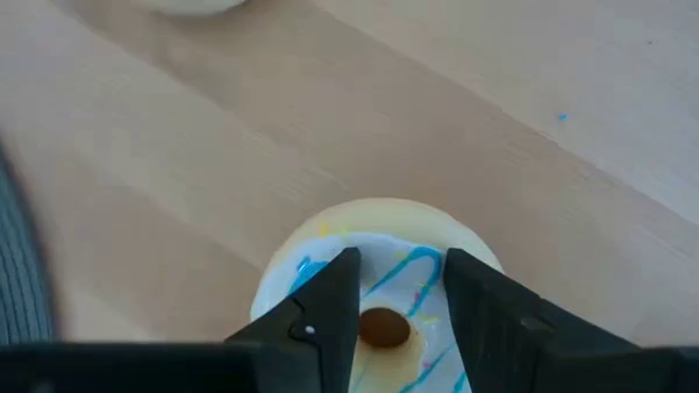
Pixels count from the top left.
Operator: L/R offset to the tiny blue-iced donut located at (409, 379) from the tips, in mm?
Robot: 2 millimeters right
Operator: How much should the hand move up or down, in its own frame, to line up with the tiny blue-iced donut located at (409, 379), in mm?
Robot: 41 millimeters down
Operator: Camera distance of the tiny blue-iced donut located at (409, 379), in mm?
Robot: 125 millimeters
